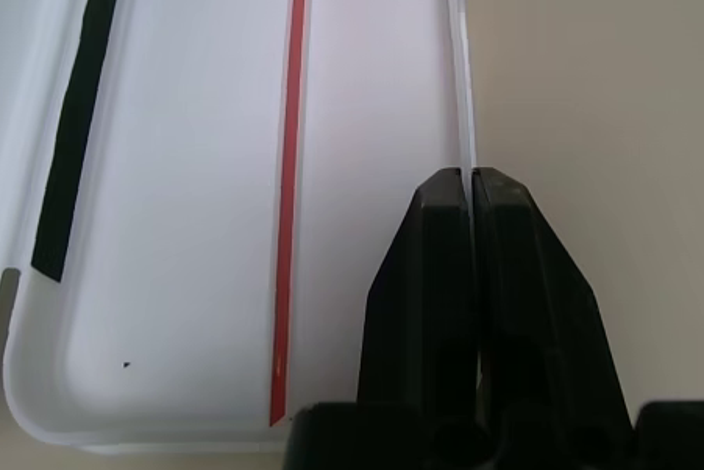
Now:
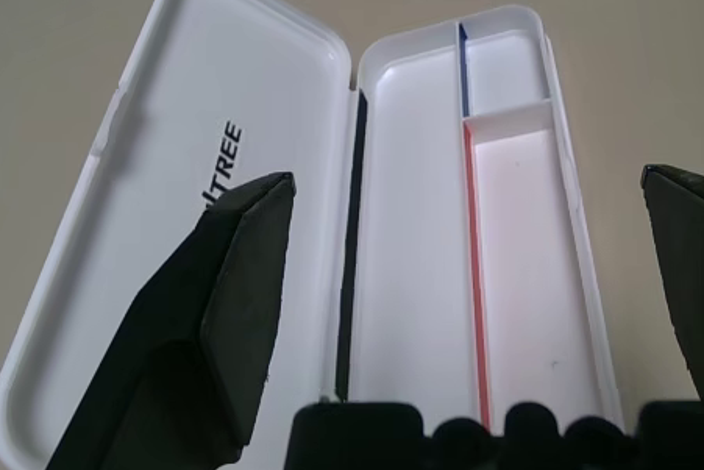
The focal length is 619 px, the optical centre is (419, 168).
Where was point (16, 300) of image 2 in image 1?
out of view
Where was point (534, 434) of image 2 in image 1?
on the gripper
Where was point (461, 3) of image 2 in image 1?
out of view
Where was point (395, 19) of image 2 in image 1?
out of view
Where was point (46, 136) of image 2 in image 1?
out of view
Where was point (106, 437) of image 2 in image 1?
on the gripper
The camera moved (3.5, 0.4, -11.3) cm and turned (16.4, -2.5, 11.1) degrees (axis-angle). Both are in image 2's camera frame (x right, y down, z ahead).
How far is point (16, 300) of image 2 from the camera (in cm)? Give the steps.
Same point in image 1: out of view, so can't triangulate
Depth by eye ~ 28.1 cm
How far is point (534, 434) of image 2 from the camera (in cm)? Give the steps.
Same point in image 1: it moves with the camera, so can't triangulate
Depth by eye ~ 6.1 cm
